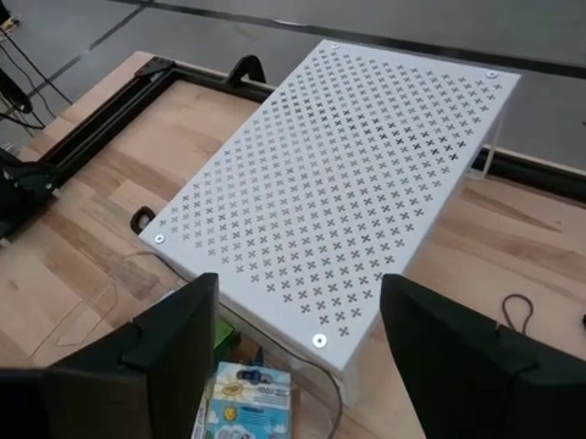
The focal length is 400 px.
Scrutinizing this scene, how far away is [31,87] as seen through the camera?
8.784 ft

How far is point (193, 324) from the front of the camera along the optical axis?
8.1 cm

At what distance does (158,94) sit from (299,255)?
0.554m

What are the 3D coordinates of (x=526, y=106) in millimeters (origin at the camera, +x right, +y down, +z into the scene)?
(976, -475, 1734)

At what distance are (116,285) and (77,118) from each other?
416mm

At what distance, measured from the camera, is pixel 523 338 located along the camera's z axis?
0.071m

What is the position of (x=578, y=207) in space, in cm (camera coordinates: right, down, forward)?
(30.6, -1.3, 45.0)

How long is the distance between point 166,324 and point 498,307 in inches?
15.93

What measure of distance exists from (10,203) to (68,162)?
112mm

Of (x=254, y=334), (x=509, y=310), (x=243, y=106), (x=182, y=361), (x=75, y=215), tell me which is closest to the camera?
(x=182, y=361)

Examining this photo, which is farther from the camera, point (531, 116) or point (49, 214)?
point (531, 116)

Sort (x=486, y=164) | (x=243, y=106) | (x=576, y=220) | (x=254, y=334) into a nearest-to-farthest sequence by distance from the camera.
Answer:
(x=254, y=334) < (x=576, y=220) < (x=486, y=164) < (x=243, y=106)

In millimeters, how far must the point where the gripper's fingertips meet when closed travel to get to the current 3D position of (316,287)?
191

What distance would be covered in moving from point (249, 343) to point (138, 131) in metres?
0.469

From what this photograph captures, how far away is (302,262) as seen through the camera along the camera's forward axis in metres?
0.312

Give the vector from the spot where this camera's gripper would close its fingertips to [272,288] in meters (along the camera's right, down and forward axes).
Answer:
(-0.018, 0.034, 0.194)

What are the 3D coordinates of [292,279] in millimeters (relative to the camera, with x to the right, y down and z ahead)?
(-1, 46, 304)

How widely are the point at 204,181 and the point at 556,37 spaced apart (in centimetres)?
221.9

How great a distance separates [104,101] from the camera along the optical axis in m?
0.752

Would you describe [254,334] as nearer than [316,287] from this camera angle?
No

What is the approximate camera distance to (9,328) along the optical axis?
0.488 meters

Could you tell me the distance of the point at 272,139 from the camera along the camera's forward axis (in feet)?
1.308

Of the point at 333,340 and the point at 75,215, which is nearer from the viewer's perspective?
the point at 333,340

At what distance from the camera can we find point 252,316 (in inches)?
11.95

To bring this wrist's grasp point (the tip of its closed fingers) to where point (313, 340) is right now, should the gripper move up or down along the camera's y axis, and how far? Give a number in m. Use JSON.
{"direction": "down", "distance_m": 0.065}

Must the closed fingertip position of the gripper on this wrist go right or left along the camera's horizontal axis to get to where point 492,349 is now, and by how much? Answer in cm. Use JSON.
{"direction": "right", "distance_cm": 3.0}

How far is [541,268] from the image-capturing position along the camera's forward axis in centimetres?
41.8
